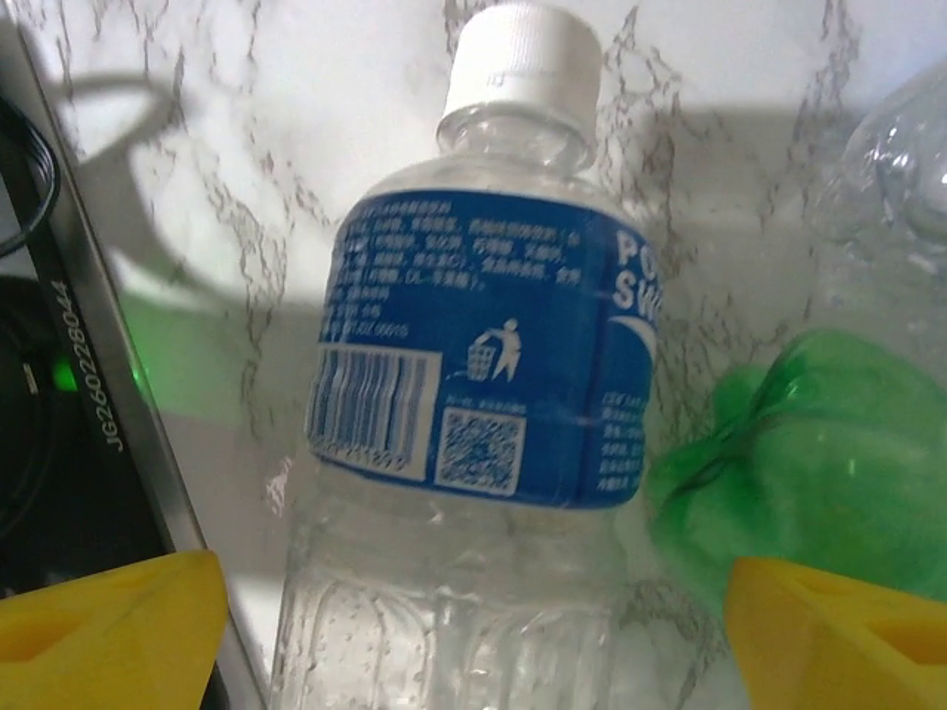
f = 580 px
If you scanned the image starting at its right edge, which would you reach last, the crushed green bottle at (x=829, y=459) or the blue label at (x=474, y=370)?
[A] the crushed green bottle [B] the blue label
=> [B] the blue label
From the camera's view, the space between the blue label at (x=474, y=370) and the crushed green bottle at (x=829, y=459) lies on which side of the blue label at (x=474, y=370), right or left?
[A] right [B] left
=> [A] right
